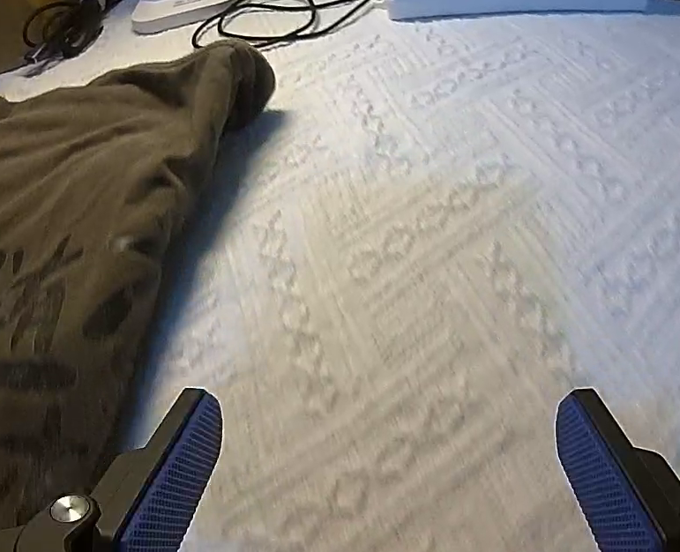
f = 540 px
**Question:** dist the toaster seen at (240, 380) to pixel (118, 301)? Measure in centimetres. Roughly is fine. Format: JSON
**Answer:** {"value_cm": null}

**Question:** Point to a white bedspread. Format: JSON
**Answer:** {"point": [659, 200]}

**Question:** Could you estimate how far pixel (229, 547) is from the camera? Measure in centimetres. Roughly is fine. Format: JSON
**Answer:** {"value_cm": 15}

